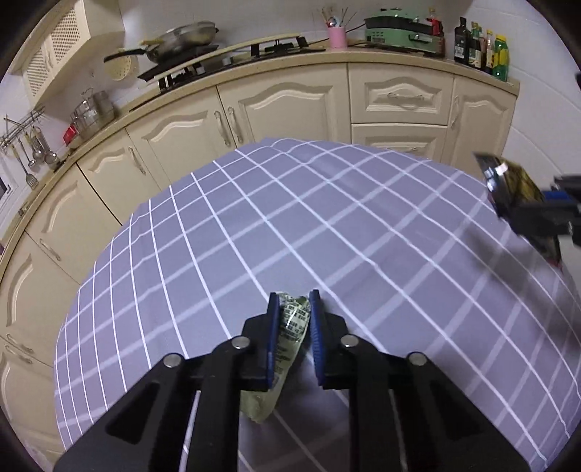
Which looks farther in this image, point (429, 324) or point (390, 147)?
point (390, 147)

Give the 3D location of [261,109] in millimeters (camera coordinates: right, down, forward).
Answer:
(-97, -428, 621)

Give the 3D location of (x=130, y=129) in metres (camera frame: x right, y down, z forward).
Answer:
(-0.617, -0.434, 0.604)

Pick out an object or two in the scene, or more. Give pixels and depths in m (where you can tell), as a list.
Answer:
- grey checked tablecloth (326, 225): 0.168 m
- black wrapper (508, 181)
- pale green wrapper (288, 326): 0.110 m

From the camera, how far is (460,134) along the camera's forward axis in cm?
63.6

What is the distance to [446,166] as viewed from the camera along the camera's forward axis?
0.644 ft

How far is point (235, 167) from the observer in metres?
0.245

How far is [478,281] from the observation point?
0.376ft

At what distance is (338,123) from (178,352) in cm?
75.7

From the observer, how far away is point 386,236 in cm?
15.2

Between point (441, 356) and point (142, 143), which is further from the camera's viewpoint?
point (142, 143)

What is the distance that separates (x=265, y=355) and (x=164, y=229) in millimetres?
186

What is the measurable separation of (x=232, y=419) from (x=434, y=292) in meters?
0.132

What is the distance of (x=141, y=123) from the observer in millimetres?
597

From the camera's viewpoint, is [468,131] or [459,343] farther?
[468,131]

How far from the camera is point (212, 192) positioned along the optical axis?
0.729 ft

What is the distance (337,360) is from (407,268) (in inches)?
3.61

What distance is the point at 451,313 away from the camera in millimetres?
108
